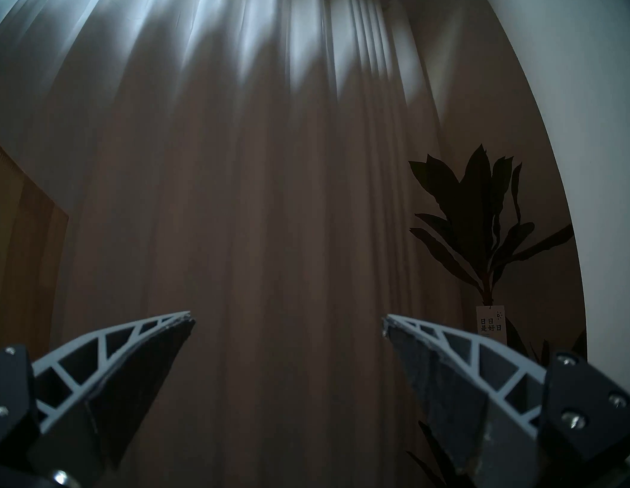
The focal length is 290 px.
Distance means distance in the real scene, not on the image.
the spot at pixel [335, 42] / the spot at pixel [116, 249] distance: 132.9 centimetres
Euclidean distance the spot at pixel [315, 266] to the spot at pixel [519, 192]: 83.9 centimetres
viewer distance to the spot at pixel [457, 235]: 84.6 centimetres
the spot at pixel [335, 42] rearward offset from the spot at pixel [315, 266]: 36.8 centimetres
